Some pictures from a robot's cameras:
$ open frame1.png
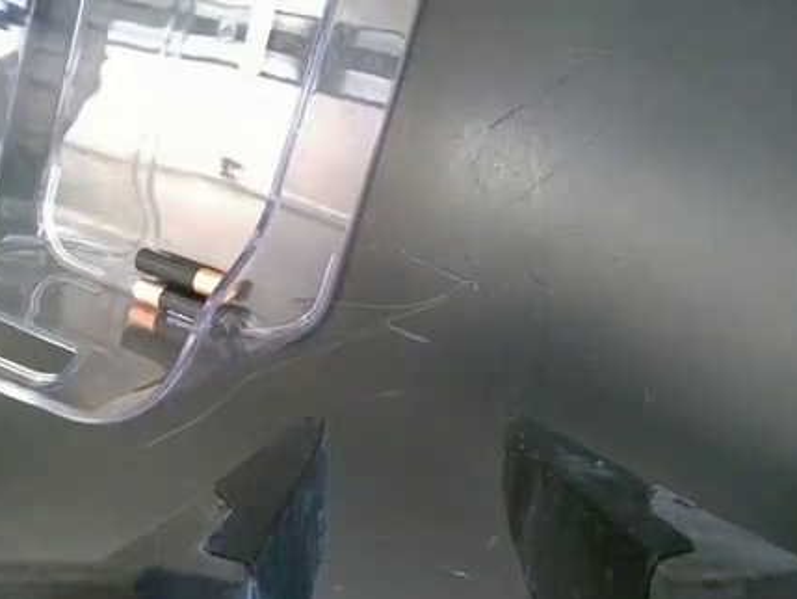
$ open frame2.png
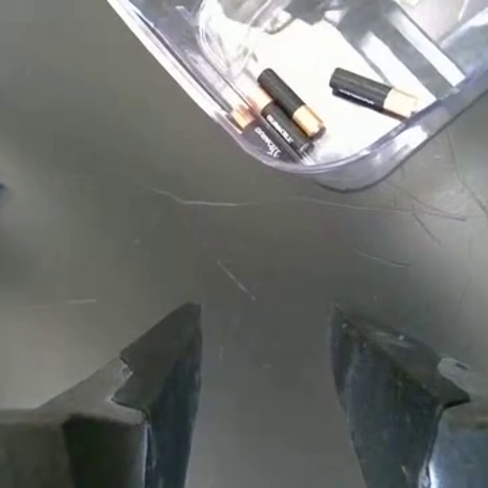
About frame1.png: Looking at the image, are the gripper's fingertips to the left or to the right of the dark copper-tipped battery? Right
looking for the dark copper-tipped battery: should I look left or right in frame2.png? Right
